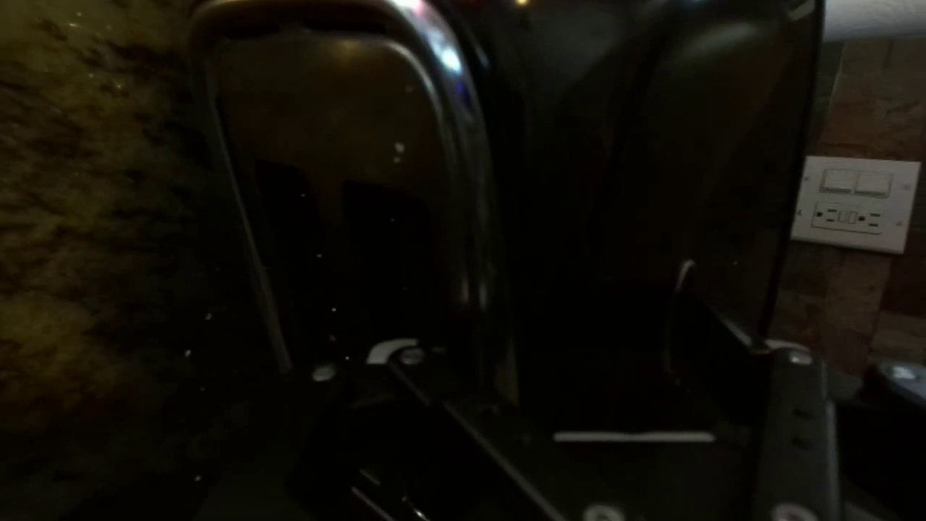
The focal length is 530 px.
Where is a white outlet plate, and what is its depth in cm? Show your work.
Pixel: (857, 205)
Edge pixels: (848, 247), (862, 158)
Apparent size = √((862 - 848)² + (247 - 158)²) = 90 px
Actual size ≈ 10.9 cm
Distance from the camera = focal length · actual size / apparent size = 530 · 10.9 / 90 = 64.2 cm
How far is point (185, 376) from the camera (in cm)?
21.9
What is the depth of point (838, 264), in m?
0.60
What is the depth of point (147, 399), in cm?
20.8
